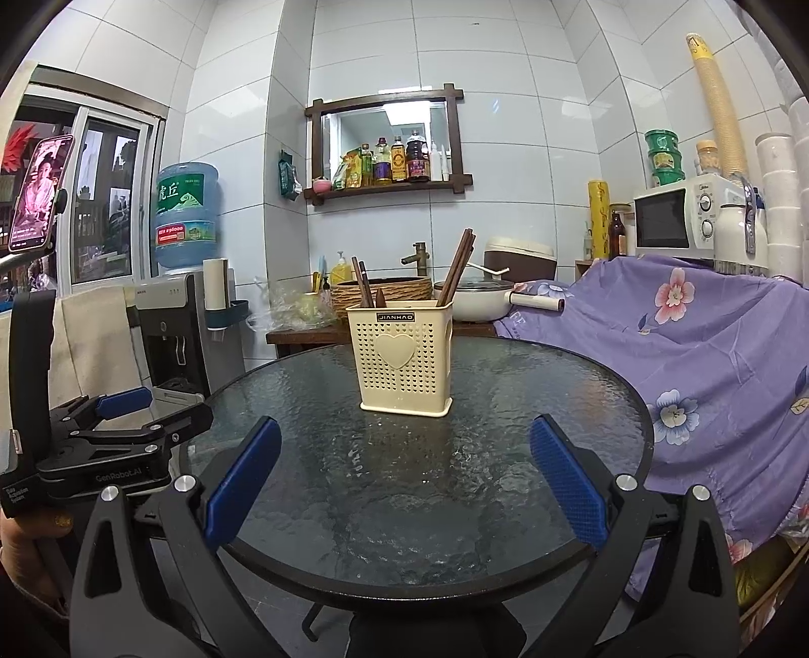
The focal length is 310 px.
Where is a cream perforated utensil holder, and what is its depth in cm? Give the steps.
Pixel: (400, 341)
Opposite edges: (355, 358), (449, 358)
Size in the image = 449 - 355 = 94 px
Physical size: about 13.5 cm
Depth = focal length * physical size / size in the image = 310 * 13.5 / 94 = 44.5 cm
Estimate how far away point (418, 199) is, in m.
1.343
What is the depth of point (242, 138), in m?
0.961
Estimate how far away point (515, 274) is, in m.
1.123
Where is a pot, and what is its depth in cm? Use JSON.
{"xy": [481, 300], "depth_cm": 95.8}
